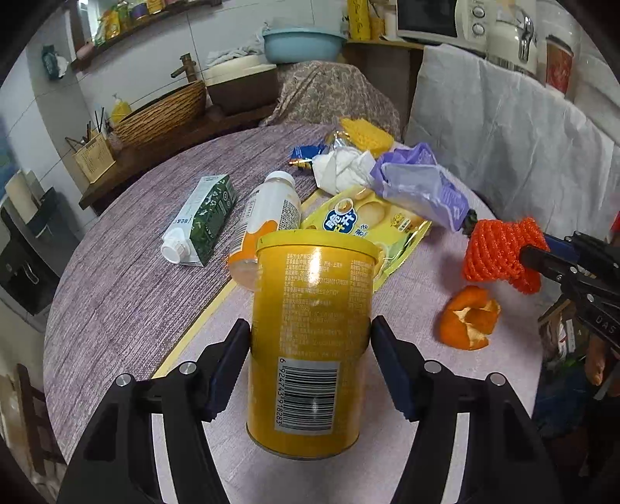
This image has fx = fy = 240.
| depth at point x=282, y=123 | 0.711 metres. |
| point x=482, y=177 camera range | 0.546 metres. |
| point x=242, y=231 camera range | 0.200 metres. |
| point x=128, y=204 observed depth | 0.376 metres. |
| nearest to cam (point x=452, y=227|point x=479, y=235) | Point x=479, y=235. |
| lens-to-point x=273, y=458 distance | 0.135 metres. |
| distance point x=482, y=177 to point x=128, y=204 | 0.918 metres. |
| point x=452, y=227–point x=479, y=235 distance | 0.053 metres. |
